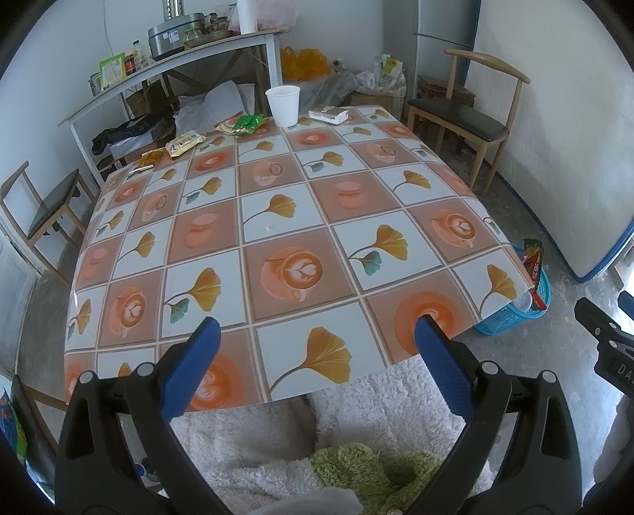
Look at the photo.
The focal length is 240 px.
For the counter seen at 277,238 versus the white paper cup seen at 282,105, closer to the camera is the counter.
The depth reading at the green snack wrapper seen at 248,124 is 438 millimeters.
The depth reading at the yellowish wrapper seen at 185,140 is 448 millimeters.
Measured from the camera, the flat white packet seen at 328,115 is 464 millimeters away.
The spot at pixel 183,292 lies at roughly 222 millimeters from the camera.
